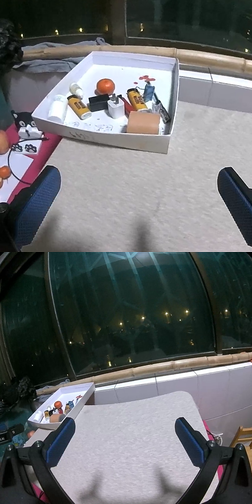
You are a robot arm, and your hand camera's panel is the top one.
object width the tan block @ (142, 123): 4.5 cm
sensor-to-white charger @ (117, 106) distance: 34.4 cm
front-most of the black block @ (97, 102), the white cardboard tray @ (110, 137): the white cardboard tray
